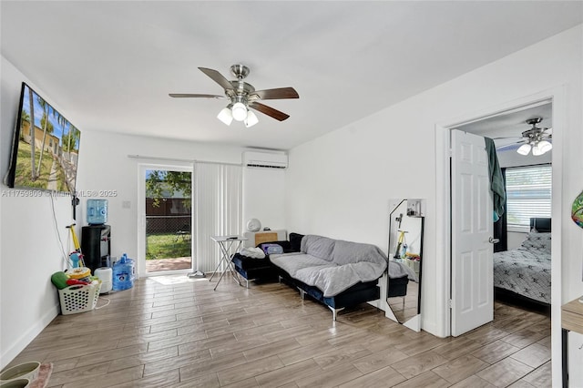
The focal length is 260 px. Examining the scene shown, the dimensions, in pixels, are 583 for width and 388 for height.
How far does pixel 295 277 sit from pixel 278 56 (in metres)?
2.67

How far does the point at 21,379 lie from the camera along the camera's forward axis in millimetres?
1621

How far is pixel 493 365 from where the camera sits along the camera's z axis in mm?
2135

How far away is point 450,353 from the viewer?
230cm

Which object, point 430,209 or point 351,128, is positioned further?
point 351,128

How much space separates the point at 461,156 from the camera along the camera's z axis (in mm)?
2717

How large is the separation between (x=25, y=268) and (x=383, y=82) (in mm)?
3796

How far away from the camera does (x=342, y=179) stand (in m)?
4.05

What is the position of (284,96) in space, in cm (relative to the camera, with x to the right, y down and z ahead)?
(-6, -81, 218)

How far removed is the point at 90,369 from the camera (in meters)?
2.08

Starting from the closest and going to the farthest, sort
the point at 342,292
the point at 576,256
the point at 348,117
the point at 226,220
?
1. the point at 576,256
2. the point at 342,292
3. the point at 348,117
4. the point at 226,220

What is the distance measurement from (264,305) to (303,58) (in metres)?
2.85

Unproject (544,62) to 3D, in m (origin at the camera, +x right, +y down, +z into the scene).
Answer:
(1.83, -0.95, 1.91)

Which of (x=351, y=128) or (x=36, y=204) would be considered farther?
(x=351, y=128)

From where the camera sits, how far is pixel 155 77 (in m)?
2.46

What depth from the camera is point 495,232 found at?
5.38 m

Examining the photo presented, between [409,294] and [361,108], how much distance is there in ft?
7.35

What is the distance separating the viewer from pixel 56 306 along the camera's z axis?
9.95 feet

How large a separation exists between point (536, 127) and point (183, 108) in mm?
4304

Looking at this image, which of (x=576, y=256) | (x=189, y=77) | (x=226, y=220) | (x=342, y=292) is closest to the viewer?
(x=576, y=256)

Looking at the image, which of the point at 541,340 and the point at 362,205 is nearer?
the point at 541,340

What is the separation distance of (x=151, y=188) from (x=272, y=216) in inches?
94.7

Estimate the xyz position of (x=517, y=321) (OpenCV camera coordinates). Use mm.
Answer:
(2525, 1417, 2938)
